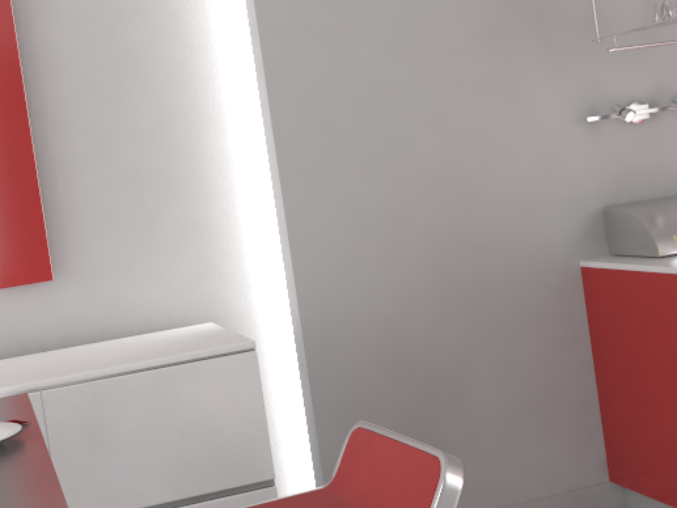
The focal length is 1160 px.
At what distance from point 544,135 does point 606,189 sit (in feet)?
1.01

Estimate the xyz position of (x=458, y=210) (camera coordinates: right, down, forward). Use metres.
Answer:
(0.41, -0.15, 3.97)

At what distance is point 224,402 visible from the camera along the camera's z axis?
3253 mm

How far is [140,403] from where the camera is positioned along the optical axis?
3.18 m

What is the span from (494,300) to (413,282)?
1.01 feet

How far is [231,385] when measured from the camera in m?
3.26

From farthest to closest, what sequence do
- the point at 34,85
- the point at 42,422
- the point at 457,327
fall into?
the point at 457,327, the point at 34,85, the point at 42,422

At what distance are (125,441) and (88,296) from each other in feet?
2.52

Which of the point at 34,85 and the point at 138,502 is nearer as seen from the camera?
the point at 138,502

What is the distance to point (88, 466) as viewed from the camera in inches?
124

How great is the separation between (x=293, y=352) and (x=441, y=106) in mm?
985

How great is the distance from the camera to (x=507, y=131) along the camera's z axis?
4018mm

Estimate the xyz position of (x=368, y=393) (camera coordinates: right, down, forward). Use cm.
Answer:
(10, 46, 389)

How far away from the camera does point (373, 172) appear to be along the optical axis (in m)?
3.87

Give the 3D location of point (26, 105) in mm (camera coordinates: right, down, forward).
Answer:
(-993, -473, 3660)

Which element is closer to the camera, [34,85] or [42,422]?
[42,422]

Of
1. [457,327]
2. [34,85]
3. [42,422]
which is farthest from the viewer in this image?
[457,327]

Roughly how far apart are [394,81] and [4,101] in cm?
127

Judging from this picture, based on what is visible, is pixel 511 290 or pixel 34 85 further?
pixel 511 290

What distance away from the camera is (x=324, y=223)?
382 centimetres

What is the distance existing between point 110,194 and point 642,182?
1.88 metres

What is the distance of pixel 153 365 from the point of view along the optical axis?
3.19m

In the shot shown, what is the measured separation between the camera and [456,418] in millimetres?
3988
